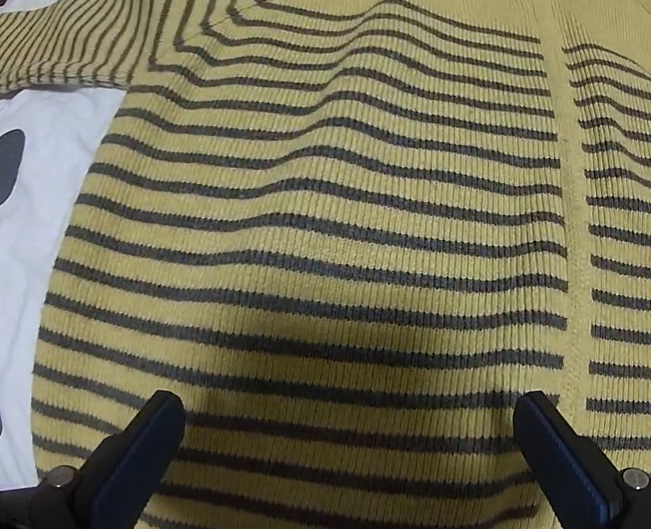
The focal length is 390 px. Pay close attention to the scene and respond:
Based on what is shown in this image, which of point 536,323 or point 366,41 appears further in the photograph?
point 366,41

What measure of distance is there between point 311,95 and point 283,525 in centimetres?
19.7

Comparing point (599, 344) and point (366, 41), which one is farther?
point (366, 41)

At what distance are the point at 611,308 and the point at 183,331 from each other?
0.604 ft

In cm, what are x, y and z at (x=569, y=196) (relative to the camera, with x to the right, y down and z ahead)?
(11.2, -3.3, 15.4)

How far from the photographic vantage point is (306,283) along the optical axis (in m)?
0.153

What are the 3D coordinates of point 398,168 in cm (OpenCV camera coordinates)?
(3.2, -4.2, 16.7)

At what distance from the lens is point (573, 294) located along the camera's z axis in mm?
139

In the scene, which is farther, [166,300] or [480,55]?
[480,55]

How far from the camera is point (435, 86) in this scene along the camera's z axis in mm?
181

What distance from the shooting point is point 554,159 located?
6.39 inches

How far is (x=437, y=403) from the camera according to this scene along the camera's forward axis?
13.5 cm

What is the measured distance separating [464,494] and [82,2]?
1.618 feet

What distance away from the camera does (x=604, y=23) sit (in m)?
0.192

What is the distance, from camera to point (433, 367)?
0.457 ft

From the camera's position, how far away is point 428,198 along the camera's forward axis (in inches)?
6.39

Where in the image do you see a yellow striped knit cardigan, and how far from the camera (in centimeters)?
[384,219], 16.0 centimeters

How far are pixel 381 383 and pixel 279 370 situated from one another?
39mm
